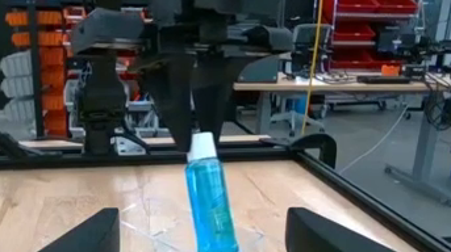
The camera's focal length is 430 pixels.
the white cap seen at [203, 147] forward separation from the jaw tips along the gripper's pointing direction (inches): 8.3
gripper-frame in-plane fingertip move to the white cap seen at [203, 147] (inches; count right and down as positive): (0.8, 2.2)
